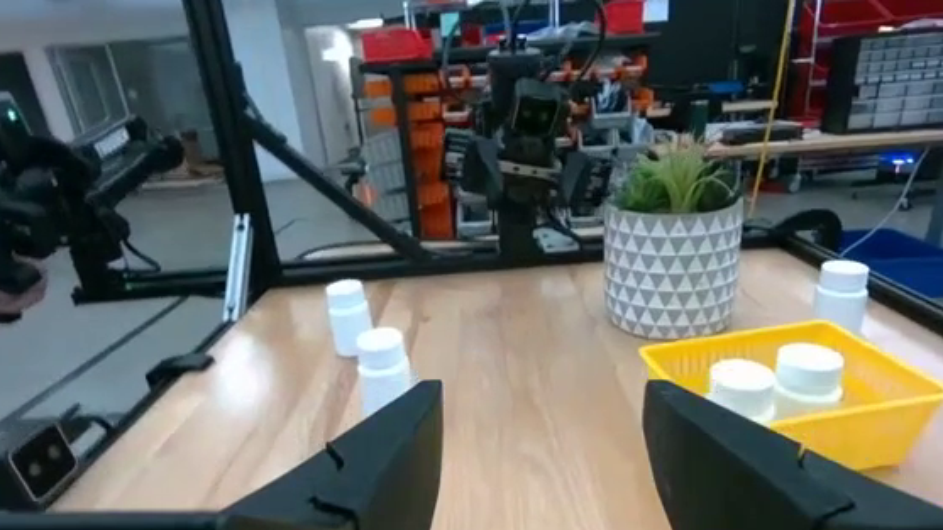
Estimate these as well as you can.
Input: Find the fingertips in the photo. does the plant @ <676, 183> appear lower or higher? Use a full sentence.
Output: In the photo, the plant @ <676, 183> appears higher than the fingertips.
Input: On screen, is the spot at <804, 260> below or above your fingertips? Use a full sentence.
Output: The spot at <804, 260> appears above the fingertips in the image.
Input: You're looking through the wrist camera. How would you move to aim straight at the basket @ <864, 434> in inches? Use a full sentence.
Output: To point right at the basket @ <864, 434>, I need to shift 8.4 inches to the right and 5.1 inches down.
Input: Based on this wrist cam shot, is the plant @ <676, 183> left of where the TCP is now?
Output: No
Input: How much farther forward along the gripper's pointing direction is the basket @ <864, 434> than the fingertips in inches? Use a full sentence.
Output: Depth-wise, along the approach, the basket @ <864, 434> lies in front of the fingers by 7.2 inches.
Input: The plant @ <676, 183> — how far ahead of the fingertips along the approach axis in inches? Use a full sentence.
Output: The gripper's remaining advance to be level with the plant @ <676, 183> is 16.1 inches.
